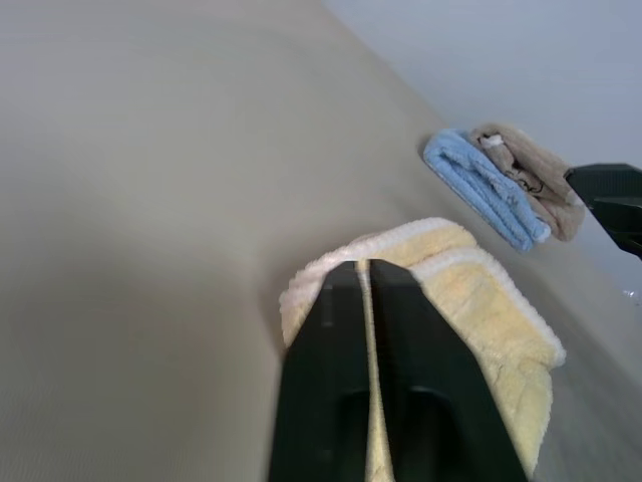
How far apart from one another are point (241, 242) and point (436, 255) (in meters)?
0.111

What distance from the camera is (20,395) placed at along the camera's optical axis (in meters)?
0.107

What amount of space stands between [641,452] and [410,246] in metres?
0.274

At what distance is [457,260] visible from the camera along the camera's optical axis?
0.763ft

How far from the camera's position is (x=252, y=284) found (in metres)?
0.180

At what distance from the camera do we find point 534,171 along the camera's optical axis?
1.447 feet

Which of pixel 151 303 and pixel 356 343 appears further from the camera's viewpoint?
pixel 151 303

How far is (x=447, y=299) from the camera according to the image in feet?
0.739

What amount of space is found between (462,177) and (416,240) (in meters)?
0.256

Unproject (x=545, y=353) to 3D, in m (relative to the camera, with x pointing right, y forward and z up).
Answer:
(0.138, 0.241, -0.069)

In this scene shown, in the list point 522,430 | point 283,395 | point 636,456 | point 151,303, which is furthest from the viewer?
point 636,456

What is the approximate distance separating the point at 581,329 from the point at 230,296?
0.385 metres

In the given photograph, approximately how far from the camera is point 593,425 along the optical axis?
0.949ft

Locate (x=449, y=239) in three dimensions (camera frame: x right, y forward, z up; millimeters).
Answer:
(79, 243, 1)

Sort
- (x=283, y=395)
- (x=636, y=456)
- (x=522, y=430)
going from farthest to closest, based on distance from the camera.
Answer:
1. (x=636, y=456)
2. (x=522, y=430)
3. (x=283, y=395)

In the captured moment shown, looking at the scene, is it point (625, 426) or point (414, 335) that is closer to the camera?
point (414, 335)

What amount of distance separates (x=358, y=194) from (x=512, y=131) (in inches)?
10.54

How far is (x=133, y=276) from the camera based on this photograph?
15.0cm

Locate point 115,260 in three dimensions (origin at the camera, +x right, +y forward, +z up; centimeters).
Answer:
(-7.8, 15.0, -0.7)

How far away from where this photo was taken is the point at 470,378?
0.207ft

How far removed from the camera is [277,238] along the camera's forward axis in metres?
0.211

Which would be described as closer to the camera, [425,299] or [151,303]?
[425,299]

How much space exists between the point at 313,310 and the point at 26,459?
0.087 meters
